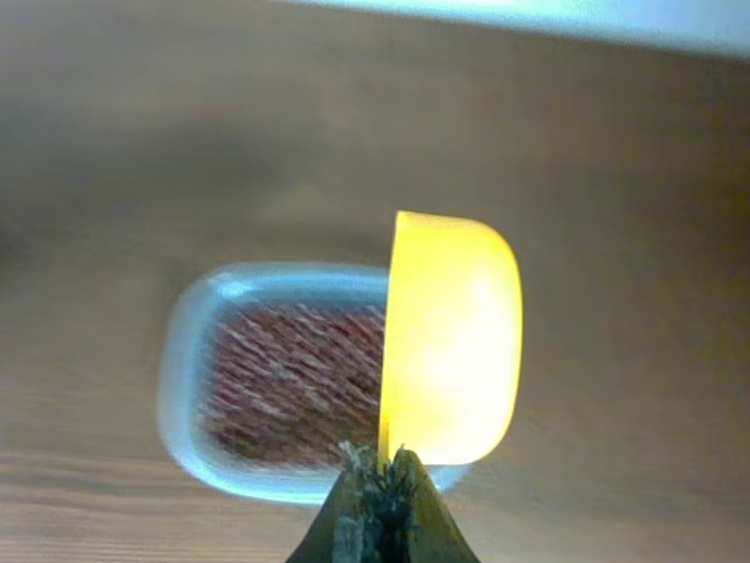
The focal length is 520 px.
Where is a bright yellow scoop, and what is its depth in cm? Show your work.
Position in the image: (453, 315)
Opposite edges: (444, 463), (461, 220)
Size in pixels = √((461 − 444)² + (463 − 220)²) = 244 px
Actual size ≈ 5.6 cm
Distance = focal length × actual size / size in pixels = 520 × 5.6 / 244 = 11.9 cm
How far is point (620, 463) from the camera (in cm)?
35.4
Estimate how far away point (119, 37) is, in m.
0.411
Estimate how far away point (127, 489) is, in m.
0.306
